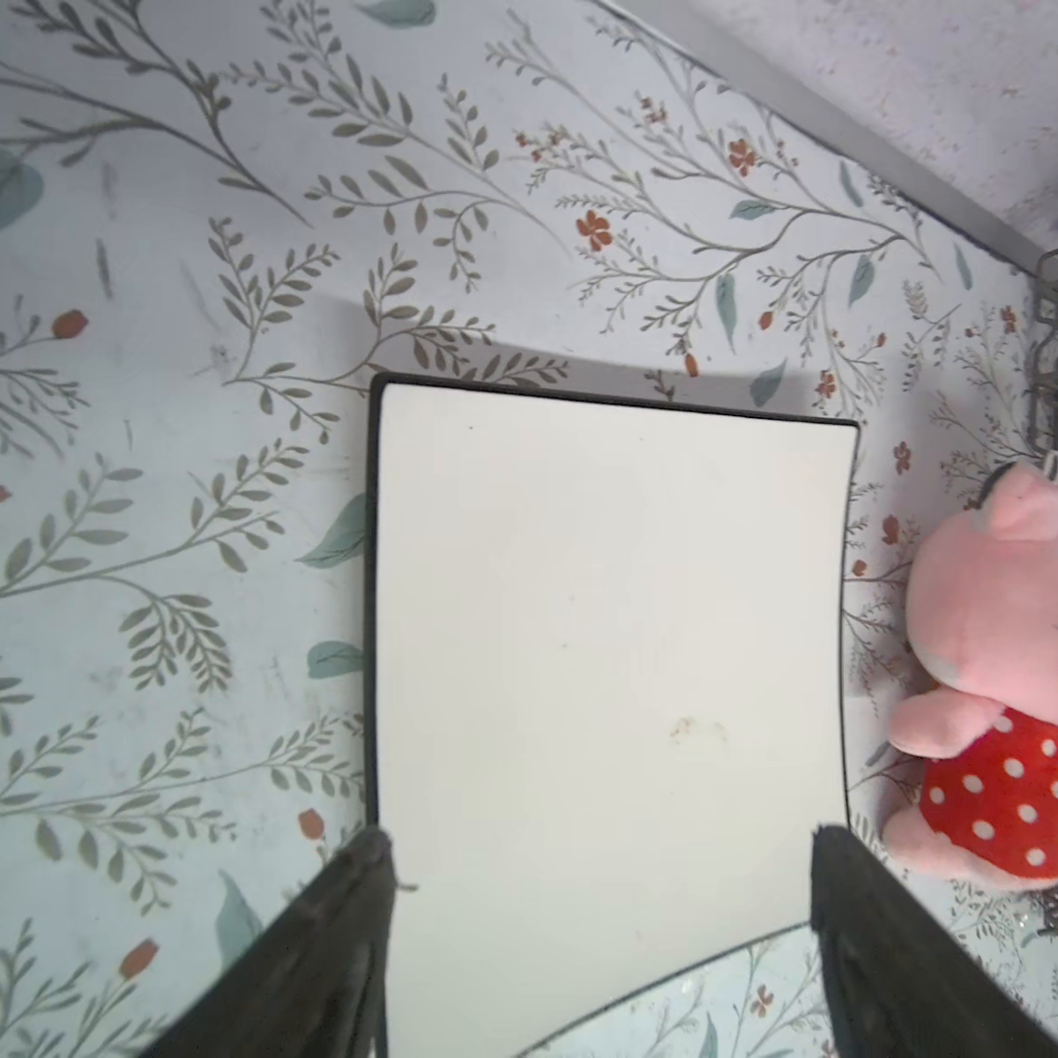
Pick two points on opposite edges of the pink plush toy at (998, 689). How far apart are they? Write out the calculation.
Physical size: about 19.2 cm
Opposite edges: (974, 881), (1027, 464)
Apparent size = sqrt((1027 - 974)^2 + (881 - 464)^2) = 420 px
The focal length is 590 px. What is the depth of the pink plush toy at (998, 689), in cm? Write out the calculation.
Depth = focal length * physical size / apparent size = 590 * 19.2 / 420 = 27.0 cm
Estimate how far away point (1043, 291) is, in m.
0.410
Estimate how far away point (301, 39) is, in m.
0.187
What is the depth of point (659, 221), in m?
0.255
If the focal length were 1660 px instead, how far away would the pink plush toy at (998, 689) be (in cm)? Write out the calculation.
Depth = focal length * physical size / apparent size = 1660 * 19.2 / 420 = 75.9 cm
